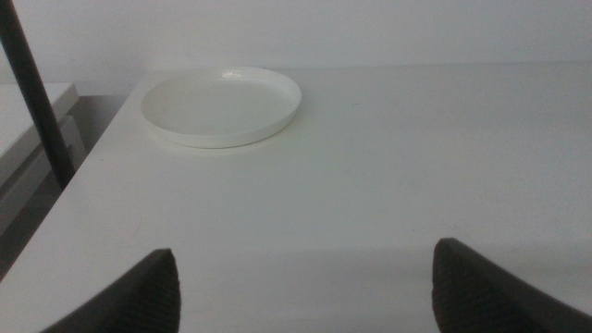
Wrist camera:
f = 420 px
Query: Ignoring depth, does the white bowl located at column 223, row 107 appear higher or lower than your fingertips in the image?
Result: Higher
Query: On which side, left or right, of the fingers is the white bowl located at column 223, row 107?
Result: Left
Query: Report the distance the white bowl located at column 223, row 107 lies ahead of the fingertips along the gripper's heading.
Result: Roughly 0.409 metres
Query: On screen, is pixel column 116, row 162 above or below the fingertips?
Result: Above
